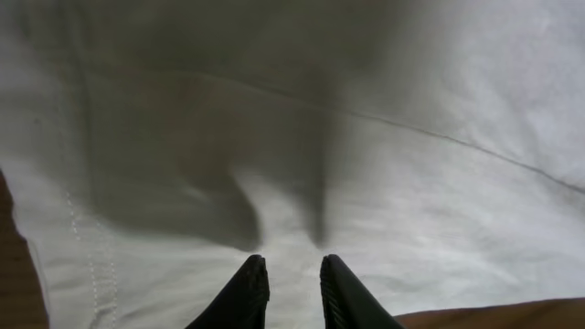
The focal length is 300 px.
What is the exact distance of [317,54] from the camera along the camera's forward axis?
78 mm

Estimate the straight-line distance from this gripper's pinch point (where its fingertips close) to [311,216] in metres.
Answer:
0.019

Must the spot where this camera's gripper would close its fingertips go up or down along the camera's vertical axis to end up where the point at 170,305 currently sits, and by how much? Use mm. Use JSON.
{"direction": "down", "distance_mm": 18}

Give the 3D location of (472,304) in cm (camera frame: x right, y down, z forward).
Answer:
(9.2, 7.2, 15.2)

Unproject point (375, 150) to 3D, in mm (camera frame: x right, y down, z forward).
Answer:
(26, -5, 96)

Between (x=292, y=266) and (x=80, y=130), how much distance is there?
8.0 cm

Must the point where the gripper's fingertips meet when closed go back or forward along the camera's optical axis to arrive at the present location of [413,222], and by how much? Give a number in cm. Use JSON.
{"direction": "forward", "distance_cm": 2.0}

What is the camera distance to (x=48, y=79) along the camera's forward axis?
0.069 m

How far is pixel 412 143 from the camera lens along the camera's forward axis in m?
0.098

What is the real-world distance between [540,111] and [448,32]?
0.051 m

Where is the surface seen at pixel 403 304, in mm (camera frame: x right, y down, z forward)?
(51, 66, 139)

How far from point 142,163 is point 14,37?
38mm

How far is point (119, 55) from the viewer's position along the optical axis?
7.0 cm

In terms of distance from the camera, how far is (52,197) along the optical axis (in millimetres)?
81

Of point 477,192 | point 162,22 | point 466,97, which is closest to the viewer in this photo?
point 162,22

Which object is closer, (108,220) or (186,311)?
(108,220)

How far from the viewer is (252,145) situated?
8.6 cm

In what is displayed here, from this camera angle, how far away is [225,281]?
108 millimetres

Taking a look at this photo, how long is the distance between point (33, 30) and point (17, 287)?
78mm

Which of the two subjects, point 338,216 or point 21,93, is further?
point 338,216

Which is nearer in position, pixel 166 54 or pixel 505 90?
pixel 166 54

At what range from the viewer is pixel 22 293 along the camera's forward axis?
9.3 centimetres

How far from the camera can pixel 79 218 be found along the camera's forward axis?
0.086 metres

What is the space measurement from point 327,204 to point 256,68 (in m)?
0.051

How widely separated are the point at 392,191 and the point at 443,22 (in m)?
0.055

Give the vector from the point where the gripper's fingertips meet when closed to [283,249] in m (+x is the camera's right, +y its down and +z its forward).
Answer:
(-0.003, -0.003, 0.012)

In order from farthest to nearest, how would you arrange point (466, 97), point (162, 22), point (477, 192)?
1. point (477, 192)
2. point (466, 97)
3. point (162, 22)
